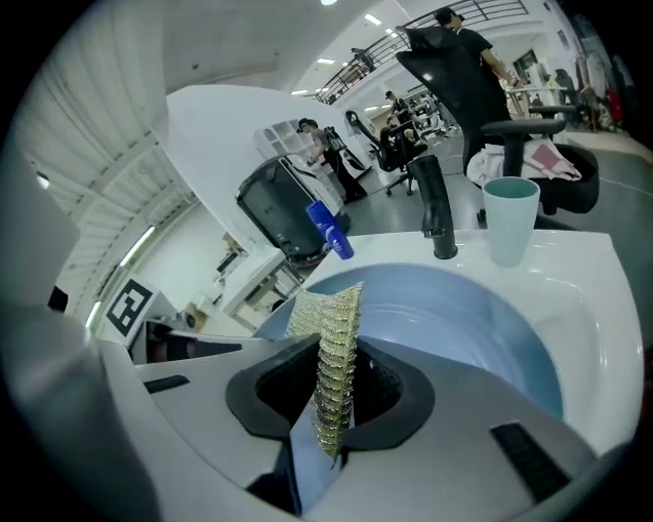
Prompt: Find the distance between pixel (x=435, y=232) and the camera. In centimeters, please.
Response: 15.3 cm.

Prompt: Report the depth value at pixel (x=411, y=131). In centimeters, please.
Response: 116.9 cm.

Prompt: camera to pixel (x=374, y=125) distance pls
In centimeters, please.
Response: 133.5 cm.

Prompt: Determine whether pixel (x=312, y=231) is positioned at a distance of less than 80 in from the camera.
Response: Yes.

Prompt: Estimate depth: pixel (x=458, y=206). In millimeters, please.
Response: 993 mm.

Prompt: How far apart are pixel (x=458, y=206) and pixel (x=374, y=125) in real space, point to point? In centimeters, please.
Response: 124.1 cm.

